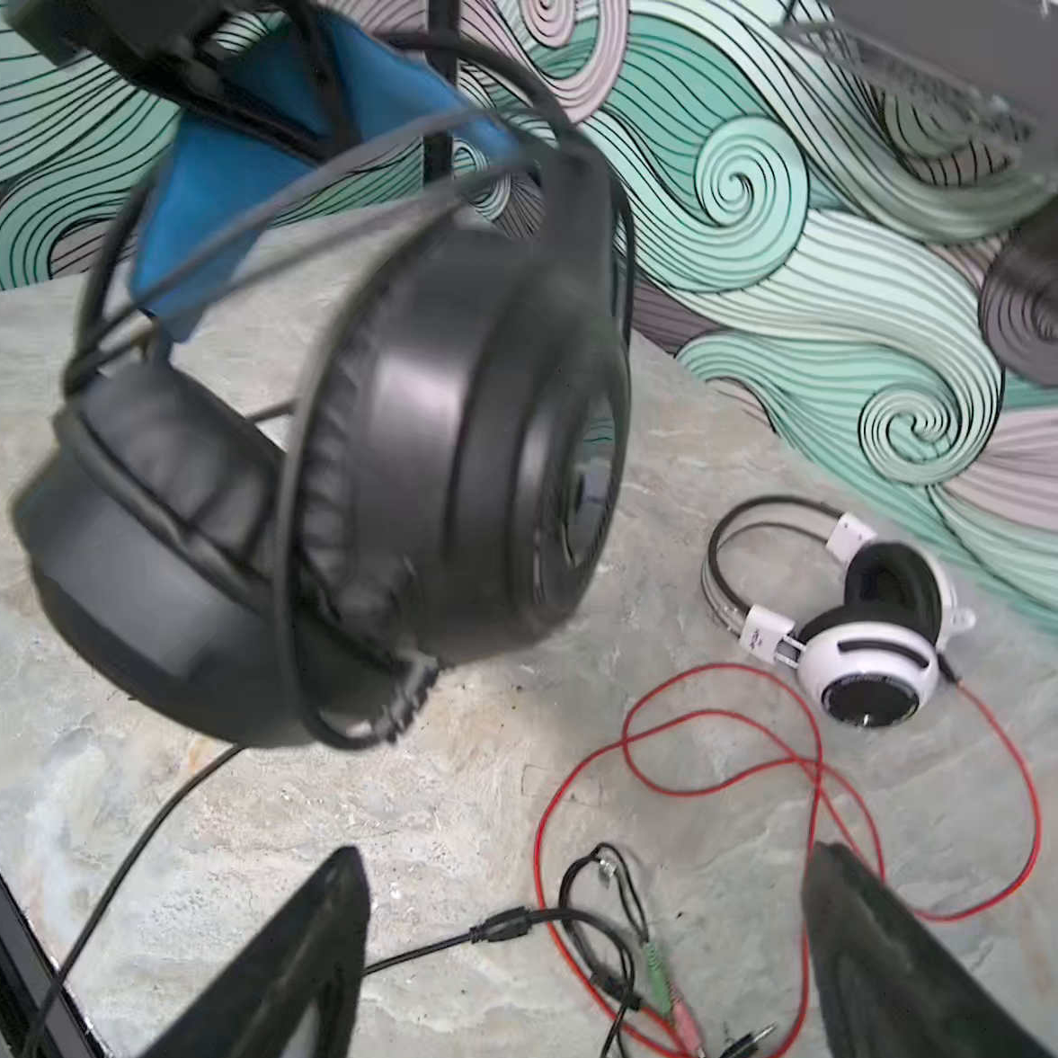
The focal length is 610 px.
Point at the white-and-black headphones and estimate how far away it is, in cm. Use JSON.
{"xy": [864, 657], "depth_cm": 43.5}
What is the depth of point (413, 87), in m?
0.214
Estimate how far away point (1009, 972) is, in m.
0.409
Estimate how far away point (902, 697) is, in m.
0.439
